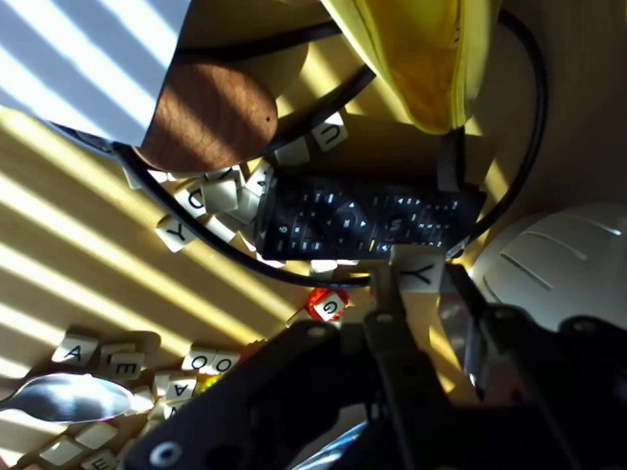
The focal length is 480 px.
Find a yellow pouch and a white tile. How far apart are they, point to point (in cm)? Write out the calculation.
Yellow pouch: pixel (418, 40), depth ≈ 22.9 cm
White tile: pixel (96, 435), depth ≈ 31.5 cm
Difference across the image ≈ 29.8 cm
Depth difference = 31.5 - 22.9 = 8.6 cm
Total distance = √(difference across the image² + depth difference²) = √(29.8² + 8.6²) = 31.0 cm
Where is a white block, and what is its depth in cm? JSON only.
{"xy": [76, 348], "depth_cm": 27.7}
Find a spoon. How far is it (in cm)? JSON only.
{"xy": [64, 399], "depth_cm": 28.3}
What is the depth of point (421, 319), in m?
0.411
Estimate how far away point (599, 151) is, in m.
0.398
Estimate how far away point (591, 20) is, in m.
0.320
